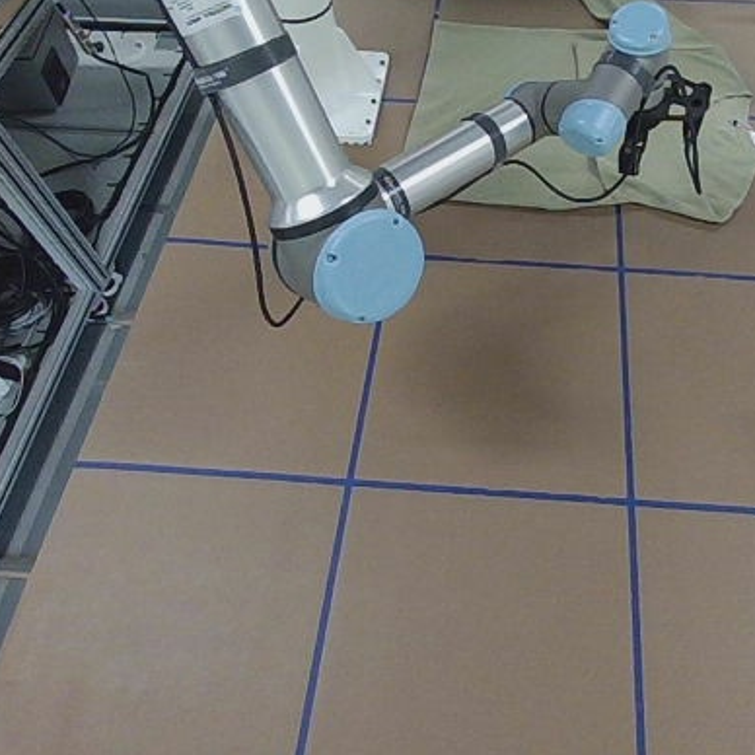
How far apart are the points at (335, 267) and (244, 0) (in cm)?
24.3
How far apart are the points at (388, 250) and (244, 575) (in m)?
0.532
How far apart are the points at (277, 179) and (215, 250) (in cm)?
64.3
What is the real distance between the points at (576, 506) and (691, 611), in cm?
19.3
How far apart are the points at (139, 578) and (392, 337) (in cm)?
47.7
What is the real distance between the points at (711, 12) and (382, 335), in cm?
109.6
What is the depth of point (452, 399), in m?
1.091
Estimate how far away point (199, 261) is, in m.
1.236
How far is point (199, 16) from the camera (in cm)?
60.5
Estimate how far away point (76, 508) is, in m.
0.996
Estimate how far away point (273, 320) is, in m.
1.170
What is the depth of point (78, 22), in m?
1.896
